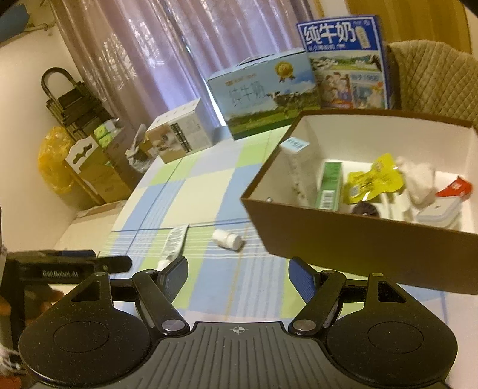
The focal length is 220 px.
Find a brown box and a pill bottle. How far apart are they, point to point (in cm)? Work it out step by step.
Brown box: at (344, 230), depth: about 21.0 cm
Pill bottle: at (228, 239), depth: about 36.5 cm
Difference across the image: about 12.8 cm
Depth difference = 36.5 - 21.0 = 15.5 cm
Distance = sqrt(difference across the image^2 + depth difference^2) = sqrt(12.8^2 + 15.5^2) = 20.1 cm
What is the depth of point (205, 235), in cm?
42.5
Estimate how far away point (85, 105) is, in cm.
151.2
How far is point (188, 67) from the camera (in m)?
1.335
